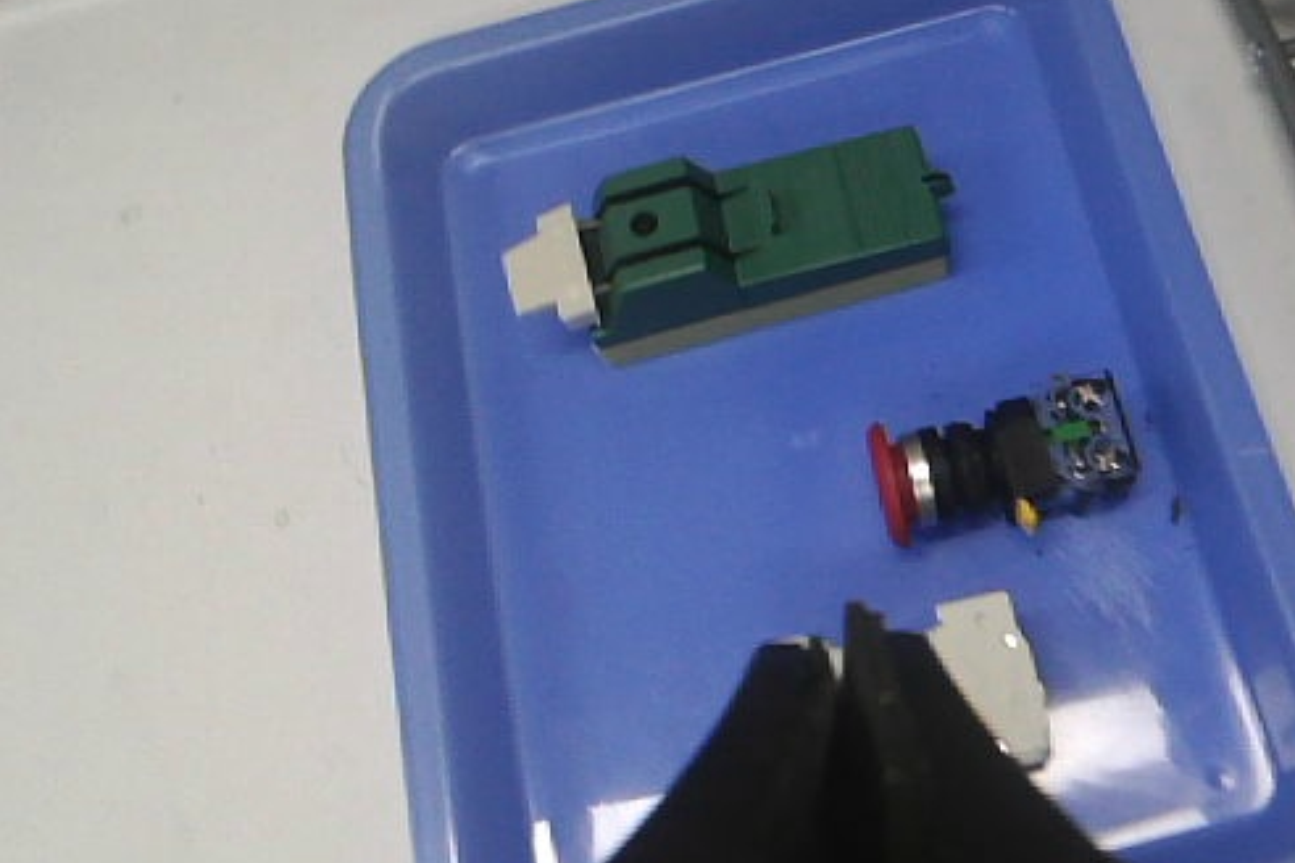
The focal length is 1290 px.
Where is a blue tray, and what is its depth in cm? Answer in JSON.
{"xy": [601, 530], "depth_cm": 41.2}
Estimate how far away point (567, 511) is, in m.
0.416
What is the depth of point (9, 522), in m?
0.445
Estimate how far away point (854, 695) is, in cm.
11.1
